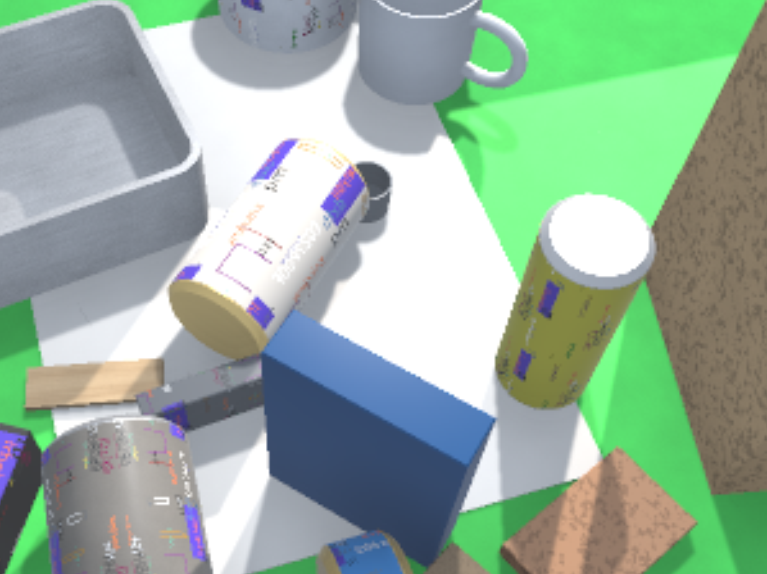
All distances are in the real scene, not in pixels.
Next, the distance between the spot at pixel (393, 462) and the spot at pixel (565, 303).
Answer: 4.4 inches
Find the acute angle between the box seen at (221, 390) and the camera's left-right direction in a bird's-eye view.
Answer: 24°
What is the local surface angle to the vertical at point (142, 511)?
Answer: 72°
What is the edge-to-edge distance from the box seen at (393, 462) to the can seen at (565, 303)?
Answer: 3.3 inches
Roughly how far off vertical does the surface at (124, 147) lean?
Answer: 90°
